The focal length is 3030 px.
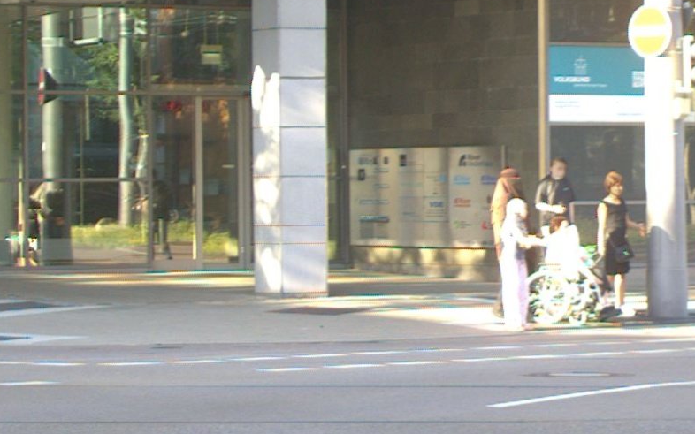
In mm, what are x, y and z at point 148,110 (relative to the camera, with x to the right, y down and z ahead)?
(-3096, -1639, 46966)

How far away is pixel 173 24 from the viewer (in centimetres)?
4209

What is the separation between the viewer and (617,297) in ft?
111

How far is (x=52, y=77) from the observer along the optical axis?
1620 inches

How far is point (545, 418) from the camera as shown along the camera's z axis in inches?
709

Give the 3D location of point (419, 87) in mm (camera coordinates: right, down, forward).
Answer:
(1007, -1808, 42446)

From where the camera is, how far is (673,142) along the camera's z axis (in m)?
40.5

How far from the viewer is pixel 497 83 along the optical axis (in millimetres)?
41095

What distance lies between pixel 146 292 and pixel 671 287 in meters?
6.59

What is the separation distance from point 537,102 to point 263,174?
4.65 m

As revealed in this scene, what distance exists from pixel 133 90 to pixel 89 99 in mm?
4862

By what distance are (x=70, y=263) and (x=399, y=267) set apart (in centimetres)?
474

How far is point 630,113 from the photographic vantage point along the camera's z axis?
1586 inches

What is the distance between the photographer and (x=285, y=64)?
3745cm

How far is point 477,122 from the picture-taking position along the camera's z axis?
4137 centimetres

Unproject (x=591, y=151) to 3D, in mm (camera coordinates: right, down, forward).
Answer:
(3220, -861, 39997)

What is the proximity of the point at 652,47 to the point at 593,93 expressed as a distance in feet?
3.50

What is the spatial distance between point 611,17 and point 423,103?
3572 millimetres
